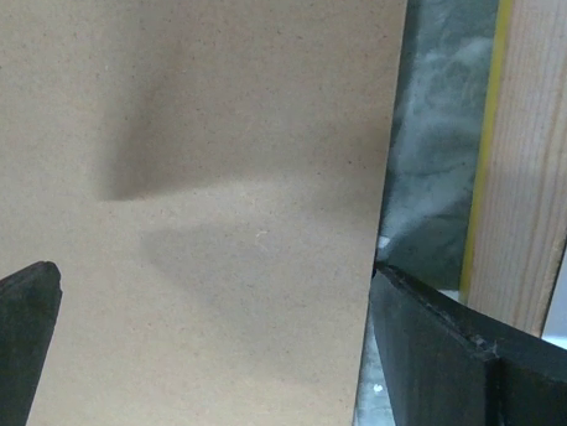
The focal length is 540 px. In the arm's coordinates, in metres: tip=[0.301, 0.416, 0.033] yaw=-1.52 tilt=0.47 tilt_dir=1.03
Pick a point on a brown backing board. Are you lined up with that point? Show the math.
Brown backing board: pixel (81, 91)
Spot straight below the gripper: (237, 240)
Error right in the picture ≈ -0.045 m
Error up in the picture ≈ 0.042 m
Picture right, in the arm's axes = (cos(yaw), sin(yaw)) = (cos(-1.52), sin(-1.52)) = (0.051, -0.999)
Picture up, in the arm's axes = (-sin(yaw), cos(yaw)) = (0.999, 0.051)
Move = error right × picture right + error up × picture up = -0.045 × (0.051, -0.999) + 0.042 × (0.999, 0.051) = (0.040, 0.047) m
Target = tip + move = (0.301, 0.416) + (0.040, 0.047) = (0.341, 0.463) m
Length of the move = √(0.040² + 0.047²) = 0.062 m
Lined up (within 0.02 m)? 0.062 ≥ 0.02, so no
